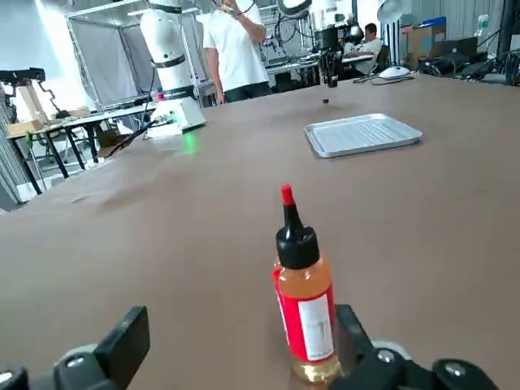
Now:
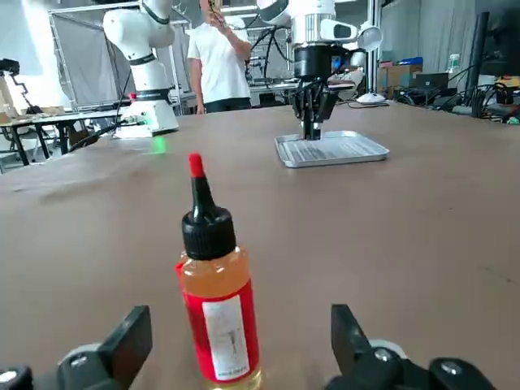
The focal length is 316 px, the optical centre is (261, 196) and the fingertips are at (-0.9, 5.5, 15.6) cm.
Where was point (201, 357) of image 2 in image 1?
[294, 343]
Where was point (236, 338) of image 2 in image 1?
[324, 328]
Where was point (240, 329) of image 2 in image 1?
[327, 321]
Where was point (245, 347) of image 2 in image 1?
[330, 334]
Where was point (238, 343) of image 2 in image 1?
[325, 331]
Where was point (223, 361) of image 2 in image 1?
[313, 346]
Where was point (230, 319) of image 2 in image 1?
[319, 314]
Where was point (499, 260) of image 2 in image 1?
out of view
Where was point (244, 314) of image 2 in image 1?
[330, 309]
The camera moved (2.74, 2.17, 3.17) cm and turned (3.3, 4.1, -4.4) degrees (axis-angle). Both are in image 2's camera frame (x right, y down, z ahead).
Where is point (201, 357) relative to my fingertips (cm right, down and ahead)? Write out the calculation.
Same point in image 1: (294, 343)
Lens distortion: small
Without the rotation = (294, 343) rotated by (-3.3, -4.1, 4.4) degrees = (260, 366)
Parallax in x = 260 - 201 = 59 px
Pixels from centre = 260 - 261 = -1 px
Depth = (focal length * move right - pixels from centre * move ahead) / parallax = (316 * 2.74 - (-1) * 3.17) / 59 = (865.84 - (-3.17)) / 59 = 869.01 / 59 = 14.7 cm
Right of the camera = (x - centre x) * depth / focal length = (201 - 261) * 14.7 / 316 = -2.8 cm
Down from the camera = (y - centre y) * depth / focal length = (357 - 196) * 14.7 / 316 = 7.5 cm
From the fingertips = (right, down, depth) - fingertips = (-2.8, 7.5, 14.7) - (-0.9, 5.5, 15.6) = (-1.9, 2.0, -0.9) cm
Between the fingers? no
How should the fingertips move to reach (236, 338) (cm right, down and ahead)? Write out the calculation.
Same point in image 1: (324, 328)
Lens distortion: small
Without the rotation = (324, 328) rotated by (-3.3, -4.1, 4.4) degrees = (291, 352)
Parallax in x = 291 - 236 = 55 px
Pixels from centre = 291 - 261 = 30 px
Depth = (focal length * move right - pixels from centre * move ahead) / parallax = (316 * 2.74 - 30 * 3.17) / 55 = (865.84 - 95.1) / 55 = 770.74 / 55 = 14.0 cm
Right of the camera = (x - centre x) * depth / focal length = (236 - 261) * 14.0 / 316 = -1.1 cm
Down from the camera = (y - centre y) * depth / focal length = (338 - 196) * 14.0 / 316 = 6.3 cm
From the fingertips = (right, down, depth) - fingertips = (-1.1, 6.3, 14.0) - (-0.9, 5.5, 15.6) = (-0.2, 0.8, -1.6) cm
Between the fingers? yes
